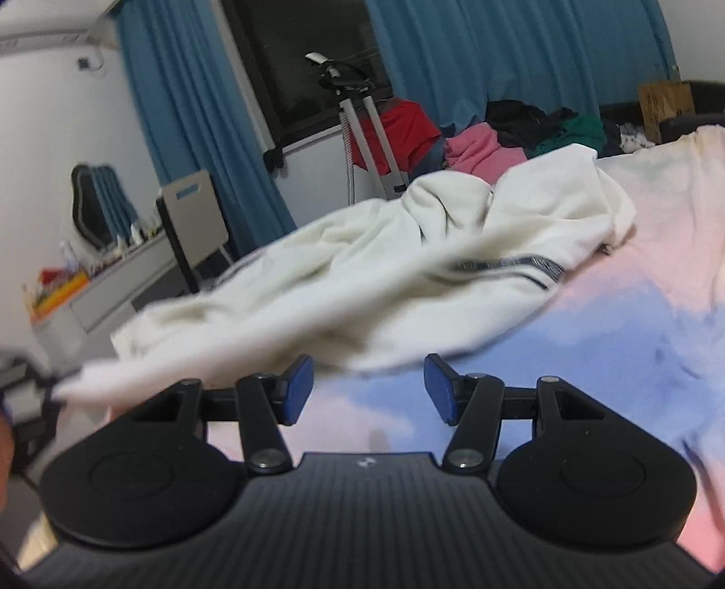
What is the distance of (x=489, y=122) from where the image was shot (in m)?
1.258

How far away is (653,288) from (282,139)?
172.9 centimetres

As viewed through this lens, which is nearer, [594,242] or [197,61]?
[594,242]

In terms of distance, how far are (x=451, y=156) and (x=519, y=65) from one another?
54.3 centimetres

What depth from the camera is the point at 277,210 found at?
163.5cm

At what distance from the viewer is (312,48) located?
1.358 metres

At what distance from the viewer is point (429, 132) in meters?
1.136

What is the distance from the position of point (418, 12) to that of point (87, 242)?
1.844 metres

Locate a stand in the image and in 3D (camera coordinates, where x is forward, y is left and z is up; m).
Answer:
(363, 136), at (1.055, 0.017, 0.509)

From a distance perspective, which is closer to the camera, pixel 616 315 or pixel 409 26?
pixel 616 315

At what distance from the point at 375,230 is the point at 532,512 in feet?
1.334

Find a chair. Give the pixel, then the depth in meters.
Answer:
(194, 217), 1.178 meters

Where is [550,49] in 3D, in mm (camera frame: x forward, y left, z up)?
(1016, -777, 1019)

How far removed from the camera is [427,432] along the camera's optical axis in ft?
0.700

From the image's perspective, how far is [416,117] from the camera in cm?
114.4

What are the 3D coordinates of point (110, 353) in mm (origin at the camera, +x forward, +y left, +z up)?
(948, 939, -239)

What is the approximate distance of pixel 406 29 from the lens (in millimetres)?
1091

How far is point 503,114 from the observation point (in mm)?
1220

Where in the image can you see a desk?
(91, 289)

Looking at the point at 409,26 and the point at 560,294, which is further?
the point at 409,26
